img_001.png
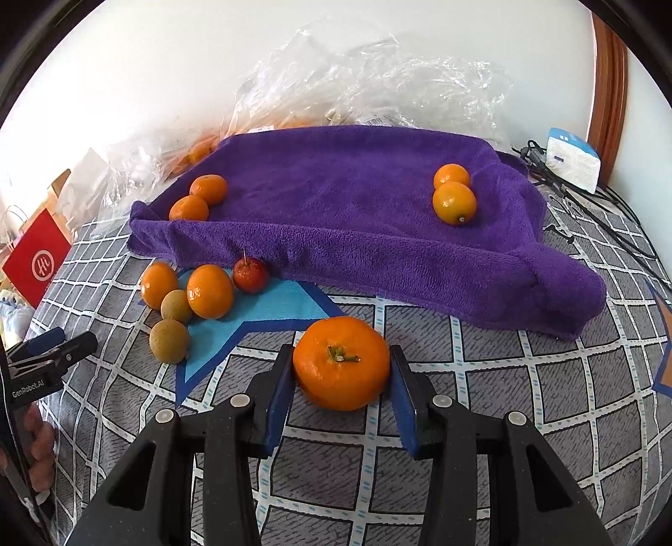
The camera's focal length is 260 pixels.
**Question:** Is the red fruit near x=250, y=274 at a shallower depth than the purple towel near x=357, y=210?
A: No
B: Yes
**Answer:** B

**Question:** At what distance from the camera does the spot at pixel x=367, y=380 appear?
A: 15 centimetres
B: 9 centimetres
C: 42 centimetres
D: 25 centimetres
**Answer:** B

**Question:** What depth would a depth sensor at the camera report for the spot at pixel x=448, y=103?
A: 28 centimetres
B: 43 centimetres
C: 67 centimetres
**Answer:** A

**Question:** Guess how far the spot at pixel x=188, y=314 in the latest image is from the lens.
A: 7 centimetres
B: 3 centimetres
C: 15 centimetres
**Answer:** C

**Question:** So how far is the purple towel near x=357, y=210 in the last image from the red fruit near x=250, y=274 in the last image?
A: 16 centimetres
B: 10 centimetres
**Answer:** B

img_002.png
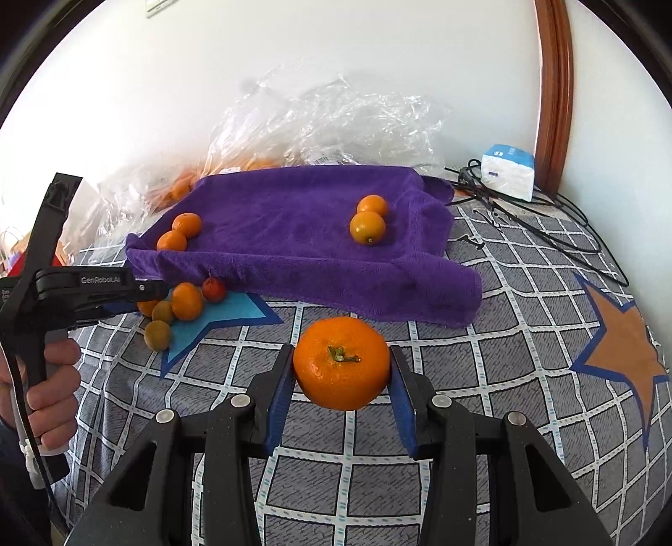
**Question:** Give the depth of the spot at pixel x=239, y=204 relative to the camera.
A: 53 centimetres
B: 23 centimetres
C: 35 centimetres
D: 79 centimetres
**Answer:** C

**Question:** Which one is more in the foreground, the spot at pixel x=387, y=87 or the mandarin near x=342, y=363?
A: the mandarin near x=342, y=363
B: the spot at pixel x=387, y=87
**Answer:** A

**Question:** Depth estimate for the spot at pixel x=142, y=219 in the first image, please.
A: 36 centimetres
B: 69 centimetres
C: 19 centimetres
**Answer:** C

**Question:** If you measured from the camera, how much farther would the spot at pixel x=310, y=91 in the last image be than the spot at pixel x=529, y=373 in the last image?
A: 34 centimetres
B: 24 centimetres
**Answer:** B

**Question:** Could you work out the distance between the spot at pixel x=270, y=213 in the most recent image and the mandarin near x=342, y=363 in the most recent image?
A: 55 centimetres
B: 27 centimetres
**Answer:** B

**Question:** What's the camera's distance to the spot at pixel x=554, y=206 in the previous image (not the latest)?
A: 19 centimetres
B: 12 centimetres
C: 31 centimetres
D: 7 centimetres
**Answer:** A

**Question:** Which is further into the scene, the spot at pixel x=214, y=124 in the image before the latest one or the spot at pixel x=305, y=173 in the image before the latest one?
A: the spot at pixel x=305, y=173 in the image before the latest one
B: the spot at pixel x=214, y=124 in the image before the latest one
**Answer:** B

